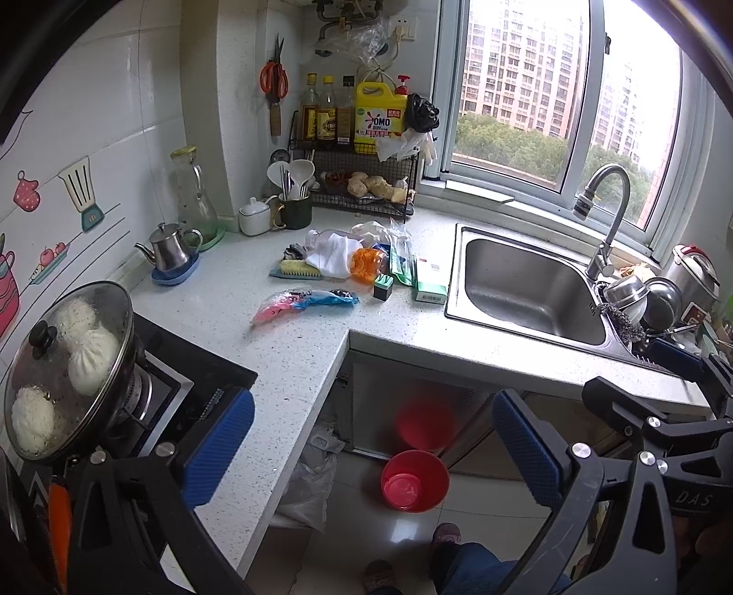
**Quick check: how far is the spot at pixel (306, 507) from the spot at pixel (430, 459)? Report lengths in mm. Roughly is fine. Format: JSON**
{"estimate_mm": 427}

**Which one is closer up, the spot at pixel (256, 521) or the spot at pixel (295, 146)? Format: JSON**
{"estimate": "spot at pixel (256, 521)"}

**Tell me the distance from the viewpoint to the spot at pixel (306, 389). Report lengths in mm. Roughly is fine. Format: JSON**
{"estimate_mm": 371}

**the spot at pixel (437, 289) further from lens than the spot at pixel (430, 459)
Format: JSON**
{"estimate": false}

**At what distance from the camera does the spot at pixel (502, 284) appear? Report lengths in mm. Roughly is fine. Format: JSON**
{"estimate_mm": 809}

**Checking: how far is the spot at pixel (306, 507) from my camera right now? Report lengths in mm. Roughly is fine. Format: JSON**
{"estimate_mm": 699}

**Calculate the distance from the spot at pixel (256, 521) to the spot at pixel (502, 284). Report lengths in mm. Roughly is fine. Format: JSON**
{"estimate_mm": 851}

